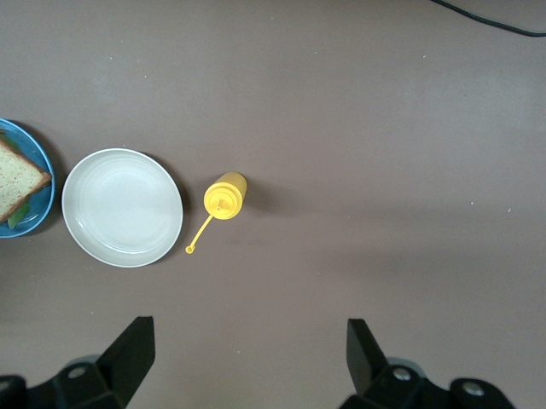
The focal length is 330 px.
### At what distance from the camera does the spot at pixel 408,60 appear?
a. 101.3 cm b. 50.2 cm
b.

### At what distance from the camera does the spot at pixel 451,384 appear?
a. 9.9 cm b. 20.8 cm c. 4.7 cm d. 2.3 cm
a.

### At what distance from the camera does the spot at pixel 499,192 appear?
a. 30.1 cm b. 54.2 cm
b.

